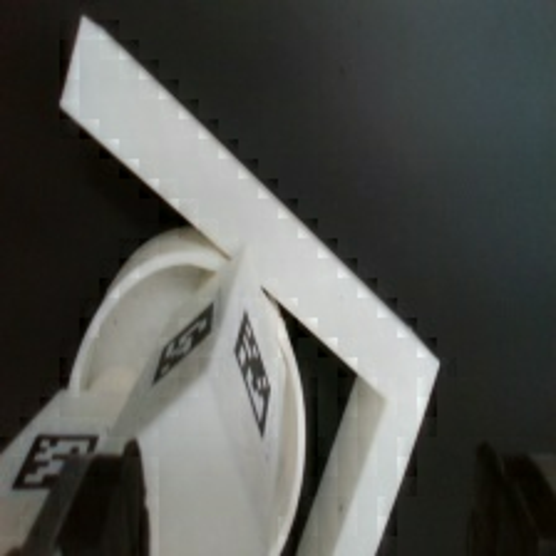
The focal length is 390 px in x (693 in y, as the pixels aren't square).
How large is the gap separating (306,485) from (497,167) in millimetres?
142

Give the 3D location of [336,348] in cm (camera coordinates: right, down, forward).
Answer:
(2.4, 1.9, 17.4)

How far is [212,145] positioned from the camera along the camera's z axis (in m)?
0.152

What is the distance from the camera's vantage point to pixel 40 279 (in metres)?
0.175

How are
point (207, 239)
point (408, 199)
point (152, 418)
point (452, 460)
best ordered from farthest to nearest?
point (452, 460)
point (408, 199)
point (207, 239)
point (152, 418)

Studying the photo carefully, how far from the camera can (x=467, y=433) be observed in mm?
233

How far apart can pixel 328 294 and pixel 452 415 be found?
0.352 ft

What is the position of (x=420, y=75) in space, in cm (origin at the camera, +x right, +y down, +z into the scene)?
(6.9, -5.6, 19.6)

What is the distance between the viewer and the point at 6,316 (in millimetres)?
174

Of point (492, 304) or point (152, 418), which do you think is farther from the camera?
point (492, 304)

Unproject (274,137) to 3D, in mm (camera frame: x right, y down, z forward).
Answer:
(-4, -36, 186)

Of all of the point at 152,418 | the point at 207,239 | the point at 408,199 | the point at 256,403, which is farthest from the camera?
the point at 408,199

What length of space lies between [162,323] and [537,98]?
0.672ft

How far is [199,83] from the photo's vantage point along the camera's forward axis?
17.7cm

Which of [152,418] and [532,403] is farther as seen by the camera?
[532,403]

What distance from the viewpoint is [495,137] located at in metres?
0.209

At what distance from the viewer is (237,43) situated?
0.582 feet

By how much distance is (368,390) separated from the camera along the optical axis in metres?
0.199

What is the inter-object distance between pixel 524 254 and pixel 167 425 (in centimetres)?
20.9

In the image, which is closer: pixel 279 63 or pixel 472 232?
pixel 279 63

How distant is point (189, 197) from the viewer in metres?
0.153

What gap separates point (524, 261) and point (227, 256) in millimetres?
172

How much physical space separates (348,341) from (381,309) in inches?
0.66
